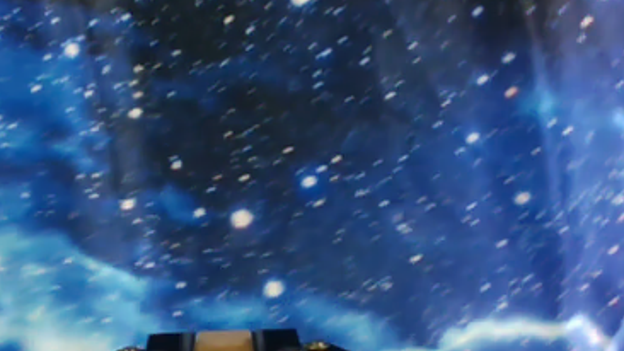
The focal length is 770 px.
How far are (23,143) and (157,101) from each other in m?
0.068

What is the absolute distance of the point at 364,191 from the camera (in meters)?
0.382

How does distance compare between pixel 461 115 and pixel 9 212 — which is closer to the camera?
pixel 9 212

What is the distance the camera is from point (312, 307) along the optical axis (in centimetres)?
38.3

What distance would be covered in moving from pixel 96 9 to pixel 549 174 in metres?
0.234

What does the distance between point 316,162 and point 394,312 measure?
0.084 metres

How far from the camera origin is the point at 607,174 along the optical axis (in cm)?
39.5

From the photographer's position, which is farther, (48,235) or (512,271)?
(512,271)

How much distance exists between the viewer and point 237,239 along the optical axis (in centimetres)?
37.6

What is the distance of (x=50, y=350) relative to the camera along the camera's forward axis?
368mm

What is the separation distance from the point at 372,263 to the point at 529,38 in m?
0.132

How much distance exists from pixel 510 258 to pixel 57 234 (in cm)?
22.2

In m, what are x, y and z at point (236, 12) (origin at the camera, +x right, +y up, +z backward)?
(-0.036, 0.078, -0.366)

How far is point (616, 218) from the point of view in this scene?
1.306 ft

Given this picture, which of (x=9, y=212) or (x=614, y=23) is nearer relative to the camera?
(x=9, y=212)

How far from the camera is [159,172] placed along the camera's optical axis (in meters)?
0.368

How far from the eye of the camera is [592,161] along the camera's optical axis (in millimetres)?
394

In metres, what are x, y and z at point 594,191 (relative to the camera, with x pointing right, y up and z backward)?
(0.137, -0.008, -0.395)

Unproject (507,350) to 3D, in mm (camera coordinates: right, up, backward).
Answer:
(95, -86, -397)

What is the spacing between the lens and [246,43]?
368 millimetres

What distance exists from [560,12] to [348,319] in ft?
0.591
